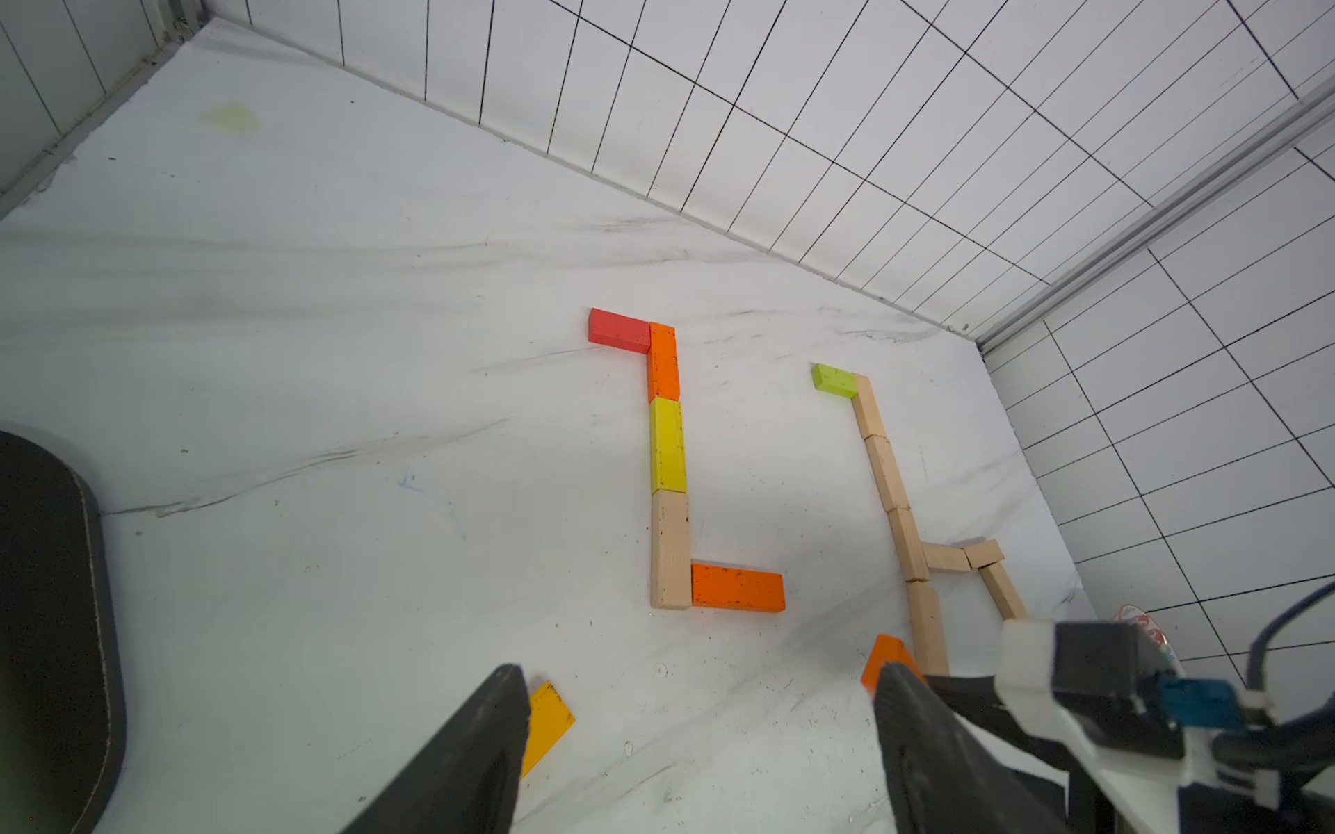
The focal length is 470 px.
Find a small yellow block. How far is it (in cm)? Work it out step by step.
Pixel: (665, 409)
Opposite edges: (667, 399), (669, 490)
Span in the image = √((669 − 667)² + (490 − 399)²) = 91 px
Physical span ≈ 8.2 cm
Distance = focal length × physical span / span in the image = 470 × 8.2 / 91 = 42.4 cm
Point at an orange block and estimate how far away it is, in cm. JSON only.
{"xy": [739, 589], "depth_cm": 39.2}
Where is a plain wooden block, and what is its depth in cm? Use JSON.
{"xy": [669, 531], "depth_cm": 38.5}
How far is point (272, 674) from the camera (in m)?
0.249
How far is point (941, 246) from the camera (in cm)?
72.9
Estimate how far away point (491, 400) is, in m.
0.379
